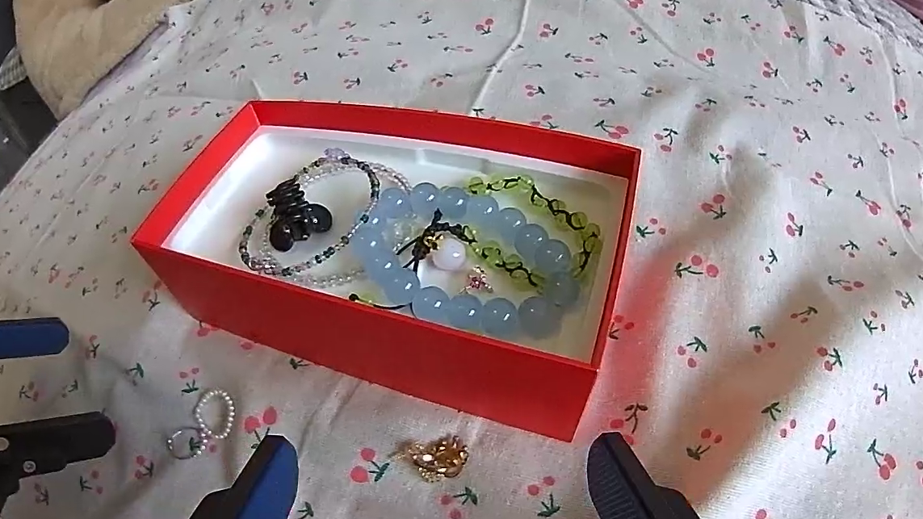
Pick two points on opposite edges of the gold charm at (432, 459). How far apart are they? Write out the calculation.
Physical span ≈ 2.0 cm
Edge pixels: (413, 464), (468, 452)
Span in pixels = √((468 - 413)² + (464 - 452)²) = 56 px
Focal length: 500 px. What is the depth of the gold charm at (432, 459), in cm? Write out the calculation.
Depth = focal length · physical span / span in pixels = 500 · 2.0 / 56 = 17.9 cm
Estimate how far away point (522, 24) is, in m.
0.307
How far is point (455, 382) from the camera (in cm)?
15.7
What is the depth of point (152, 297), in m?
0.213
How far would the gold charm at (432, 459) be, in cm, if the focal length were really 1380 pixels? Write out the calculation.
Depth = focal length · physical span / span in pixels = 1380 · 2.0 / 56 = 49.3 cm
